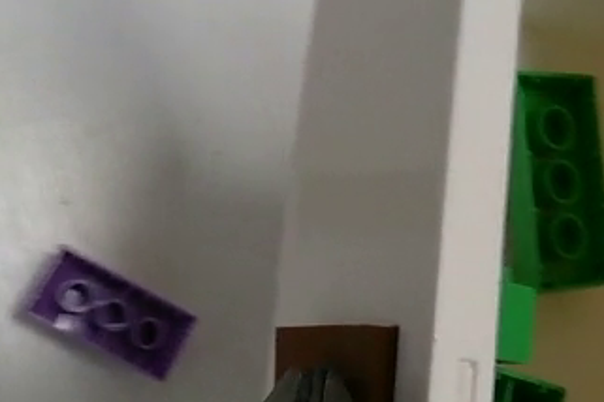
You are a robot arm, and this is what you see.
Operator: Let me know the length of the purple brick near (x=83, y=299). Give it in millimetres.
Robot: It's 61 millimetres long.
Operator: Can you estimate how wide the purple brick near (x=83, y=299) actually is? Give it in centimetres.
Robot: 3.0 centimetres
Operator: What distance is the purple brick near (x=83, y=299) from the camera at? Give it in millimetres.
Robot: 300 millimetres.
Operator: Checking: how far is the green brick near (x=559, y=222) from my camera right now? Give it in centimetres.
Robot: The camera is 19.5 centimetres from the green brick near (x=559, y=222).
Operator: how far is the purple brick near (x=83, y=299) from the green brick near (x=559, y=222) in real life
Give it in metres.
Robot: 0.195 metres
